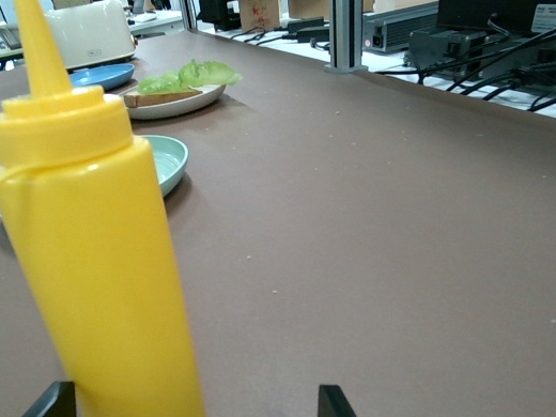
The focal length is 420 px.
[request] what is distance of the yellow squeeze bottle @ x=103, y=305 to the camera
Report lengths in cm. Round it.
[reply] 11 cm
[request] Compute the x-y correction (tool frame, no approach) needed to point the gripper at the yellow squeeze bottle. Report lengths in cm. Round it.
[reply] Left by 2 cm and up by 5 cm
